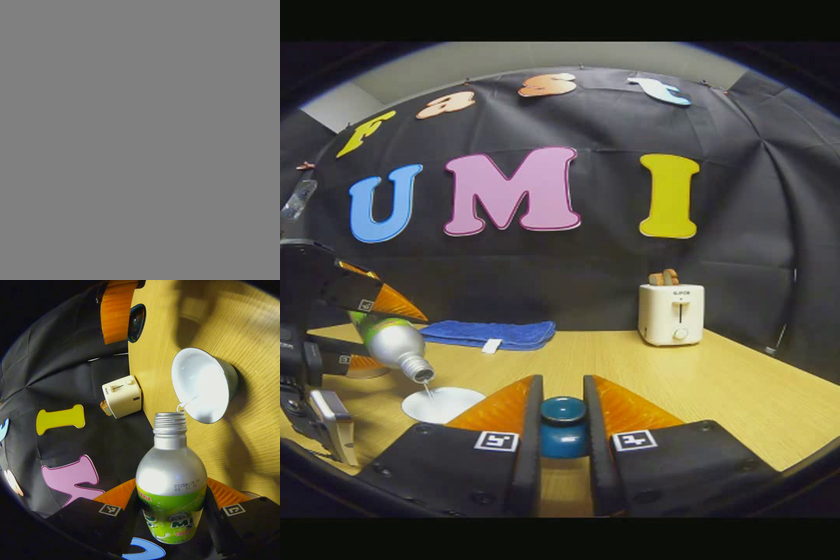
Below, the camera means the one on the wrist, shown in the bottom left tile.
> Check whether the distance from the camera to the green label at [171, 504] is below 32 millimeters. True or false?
False
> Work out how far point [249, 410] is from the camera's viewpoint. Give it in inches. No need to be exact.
4
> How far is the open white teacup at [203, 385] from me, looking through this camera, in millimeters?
118
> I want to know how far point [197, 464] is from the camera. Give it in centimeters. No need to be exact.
8
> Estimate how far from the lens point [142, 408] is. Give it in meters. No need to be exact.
0.66
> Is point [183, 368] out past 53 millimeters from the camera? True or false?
True
